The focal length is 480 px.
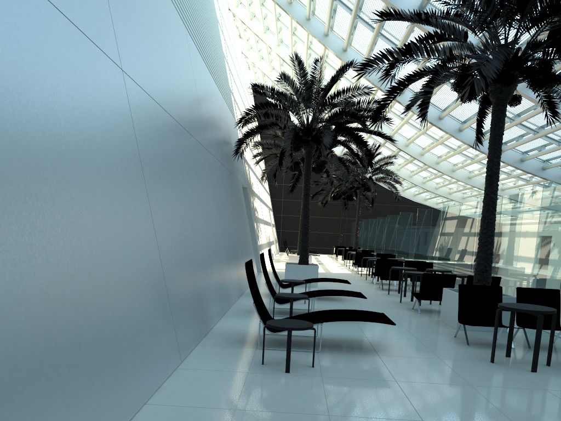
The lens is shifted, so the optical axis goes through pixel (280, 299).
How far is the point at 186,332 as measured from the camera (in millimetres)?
6004

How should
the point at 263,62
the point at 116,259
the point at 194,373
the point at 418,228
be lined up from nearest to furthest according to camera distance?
1. the point at 116,259
2. the point at 194,373
3. the point at 418,228
4. the point at 263,62

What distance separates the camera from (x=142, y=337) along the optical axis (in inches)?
174

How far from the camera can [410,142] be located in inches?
971

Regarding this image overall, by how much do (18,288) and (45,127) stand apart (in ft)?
4.18

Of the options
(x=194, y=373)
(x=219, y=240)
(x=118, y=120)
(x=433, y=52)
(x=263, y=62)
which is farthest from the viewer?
(x=263, y=62)

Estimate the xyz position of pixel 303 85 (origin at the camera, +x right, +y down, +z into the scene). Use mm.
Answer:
(629, -5909, 13218)

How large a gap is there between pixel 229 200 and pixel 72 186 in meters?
9.11

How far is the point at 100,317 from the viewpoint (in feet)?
11.8

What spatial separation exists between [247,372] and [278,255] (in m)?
28.6

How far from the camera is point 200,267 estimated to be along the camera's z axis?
745 centimetres

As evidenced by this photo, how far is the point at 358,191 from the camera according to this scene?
27263 millimetres

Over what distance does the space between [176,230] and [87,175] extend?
2.54 metres

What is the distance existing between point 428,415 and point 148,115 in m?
4.71

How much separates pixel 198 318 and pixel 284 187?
33164mm

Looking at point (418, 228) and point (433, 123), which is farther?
point (433, 123)

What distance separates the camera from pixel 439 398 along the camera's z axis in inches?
188

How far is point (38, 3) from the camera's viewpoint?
3432 millimetres

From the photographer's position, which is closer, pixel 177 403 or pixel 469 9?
pixel 177 403

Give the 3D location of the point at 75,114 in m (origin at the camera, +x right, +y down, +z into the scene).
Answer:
(-1.61, -1.46, 3.76)

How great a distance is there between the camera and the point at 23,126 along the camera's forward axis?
2959mm

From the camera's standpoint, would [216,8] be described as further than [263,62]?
No

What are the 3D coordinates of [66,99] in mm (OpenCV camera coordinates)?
(-1631, -1523, 3641)
